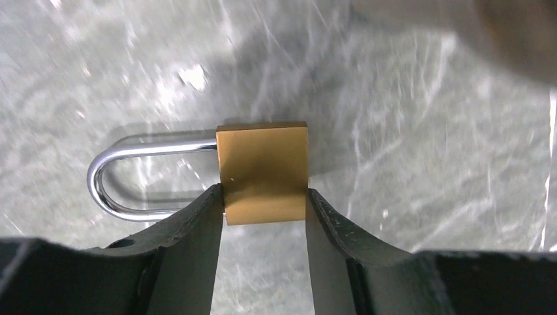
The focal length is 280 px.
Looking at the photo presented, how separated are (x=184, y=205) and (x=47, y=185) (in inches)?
3.03

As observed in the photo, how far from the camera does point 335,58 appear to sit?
13.9 centimetres

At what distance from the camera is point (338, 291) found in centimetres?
7.1

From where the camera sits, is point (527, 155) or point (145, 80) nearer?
point (145, 80)

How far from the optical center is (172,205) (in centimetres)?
16.8

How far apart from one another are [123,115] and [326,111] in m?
0.106

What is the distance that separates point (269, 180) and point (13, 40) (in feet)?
0.446

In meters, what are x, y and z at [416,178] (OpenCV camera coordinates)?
(0.083, 0.011, 0.168)

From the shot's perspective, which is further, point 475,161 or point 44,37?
point 475,161

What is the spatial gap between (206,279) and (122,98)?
0.099m

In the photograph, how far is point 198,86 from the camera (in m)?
0.142

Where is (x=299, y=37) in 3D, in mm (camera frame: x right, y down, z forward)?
(10, -58, 135)

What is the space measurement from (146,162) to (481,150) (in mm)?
191

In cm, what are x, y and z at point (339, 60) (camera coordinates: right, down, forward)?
(3.0, -4.9, 14.0)

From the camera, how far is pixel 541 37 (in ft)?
0.458

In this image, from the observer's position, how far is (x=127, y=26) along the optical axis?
130 millimetres

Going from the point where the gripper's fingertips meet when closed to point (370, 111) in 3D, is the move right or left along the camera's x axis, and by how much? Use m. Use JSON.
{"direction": "right", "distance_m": 0.055}

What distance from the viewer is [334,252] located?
7.5 centimetres

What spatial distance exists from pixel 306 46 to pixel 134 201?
13.0cm

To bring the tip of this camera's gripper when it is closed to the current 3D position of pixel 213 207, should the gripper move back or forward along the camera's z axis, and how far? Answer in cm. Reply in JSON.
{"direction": "back", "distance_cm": 2.9}

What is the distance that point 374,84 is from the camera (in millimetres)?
145

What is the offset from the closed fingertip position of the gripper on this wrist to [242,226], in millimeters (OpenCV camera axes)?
(-16, 24, 27)

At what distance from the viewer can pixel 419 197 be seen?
174 millimetres

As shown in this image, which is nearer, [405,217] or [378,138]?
[378,138]

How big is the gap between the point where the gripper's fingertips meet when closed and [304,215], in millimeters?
26
